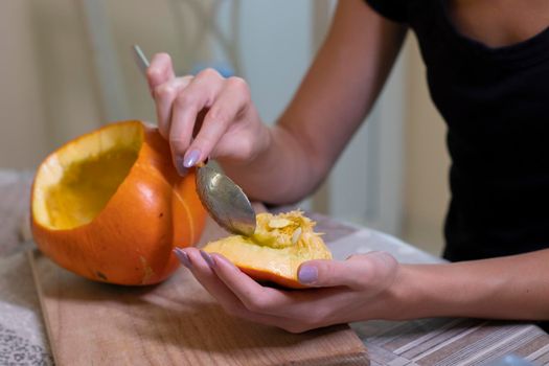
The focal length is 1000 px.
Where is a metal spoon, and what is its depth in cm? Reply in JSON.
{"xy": [216, 189], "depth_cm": 83.8}
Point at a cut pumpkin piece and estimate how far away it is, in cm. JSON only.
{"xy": [274, 248], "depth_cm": 80.3}
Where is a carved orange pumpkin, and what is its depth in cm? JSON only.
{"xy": [115, 205], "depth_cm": 87.4}
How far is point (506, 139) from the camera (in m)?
1.035
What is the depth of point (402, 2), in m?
1.143
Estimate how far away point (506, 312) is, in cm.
86.0
